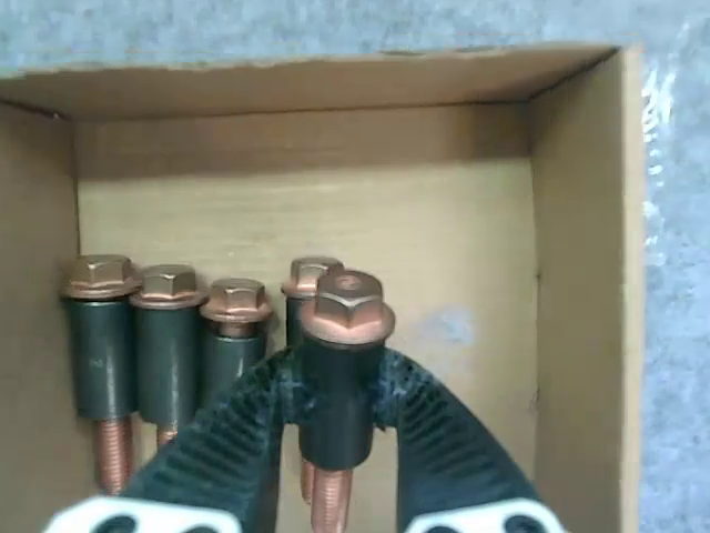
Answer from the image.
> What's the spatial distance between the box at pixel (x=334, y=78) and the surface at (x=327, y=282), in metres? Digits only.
0.052
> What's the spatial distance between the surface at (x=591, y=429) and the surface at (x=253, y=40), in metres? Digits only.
0.152
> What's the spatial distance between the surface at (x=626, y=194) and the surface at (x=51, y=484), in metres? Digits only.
0.161
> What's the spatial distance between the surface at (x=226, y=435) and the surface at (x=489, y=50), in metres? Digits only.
0.099
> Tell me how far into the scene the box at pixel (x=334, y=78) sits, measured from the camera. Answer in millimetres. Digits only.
123
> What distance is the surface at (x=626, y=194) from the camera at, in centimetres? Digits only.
11.4
